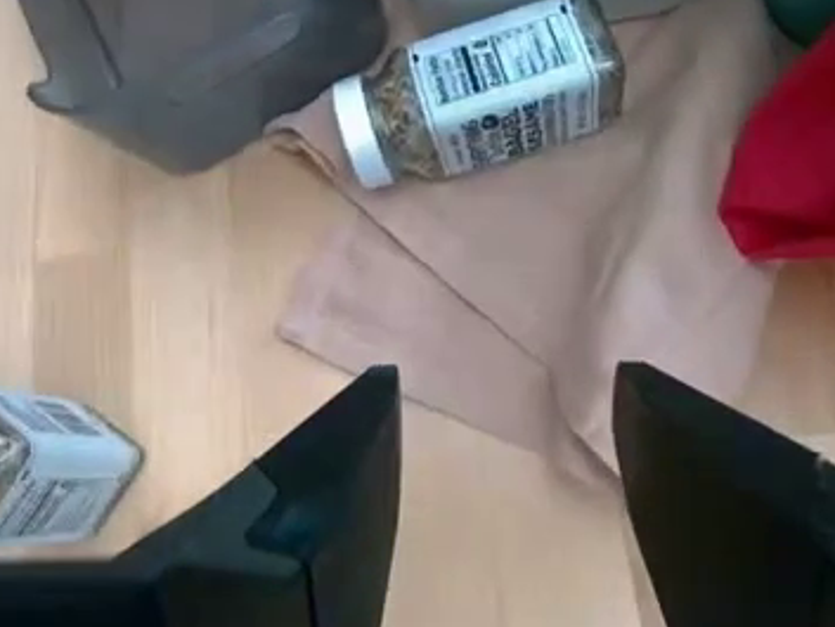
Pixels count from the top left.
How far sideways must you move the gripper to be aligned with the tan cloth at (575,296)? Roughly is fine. 2 inches to the right
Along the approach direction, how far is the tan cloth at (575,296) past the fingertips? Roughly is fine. 7 inches
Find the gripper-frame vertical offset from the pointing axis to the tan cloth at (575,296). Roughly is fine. 2 inches down
